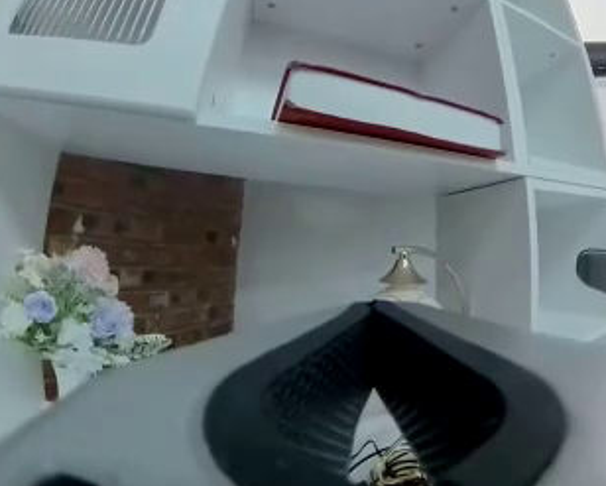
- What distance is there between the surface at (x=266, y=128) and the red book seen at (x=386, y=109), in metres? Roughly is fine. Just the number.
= 0.12
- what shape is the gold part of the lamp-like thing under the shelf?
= it's shaped like a bell, flaring out toward the bottom.
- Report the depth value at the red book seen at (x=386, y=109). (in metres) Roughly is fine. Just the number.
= 0.26
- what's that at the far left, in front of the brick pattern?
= it's a bunch of flowers in pale pink, white and bluish purple.
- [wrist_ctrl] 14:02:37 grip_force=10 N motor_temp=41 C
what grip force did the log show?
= the log showed a grip force of 10 N.
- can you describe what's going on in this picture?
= a dark gripper is in front of a set of white shelves, seen from up close. there's something red and white lying flat on the upper shelf, and below it are some pastel flowers, a brick-patterned panel and a gold lamp-like piece.
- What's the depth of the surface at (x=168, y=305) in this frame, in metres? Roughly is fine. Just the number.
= 0.83
